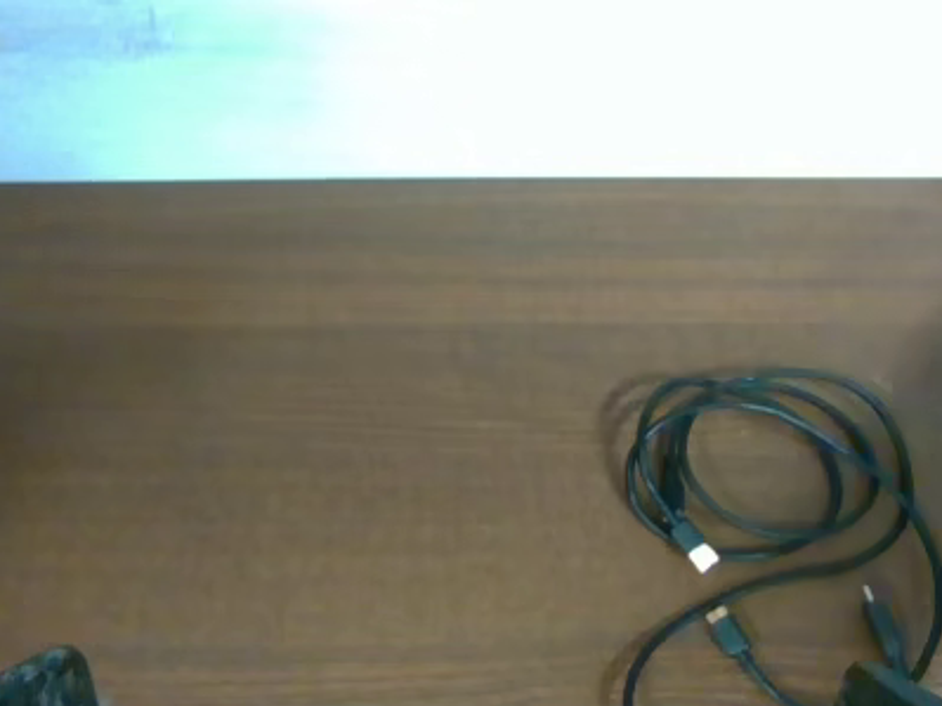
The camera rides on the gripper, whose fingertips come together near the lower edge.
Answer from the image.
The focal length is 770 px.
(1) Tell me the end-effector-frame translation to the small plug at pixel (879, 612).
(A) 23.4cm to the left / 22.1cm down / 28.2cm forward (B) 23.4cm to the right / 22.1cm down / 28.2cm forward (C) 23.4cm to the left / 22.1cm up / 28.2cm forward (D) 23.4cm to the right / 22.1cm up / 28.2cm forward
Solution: B
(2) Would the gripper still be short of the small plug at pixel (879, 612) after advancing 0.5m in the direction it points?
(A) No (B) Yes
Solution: A
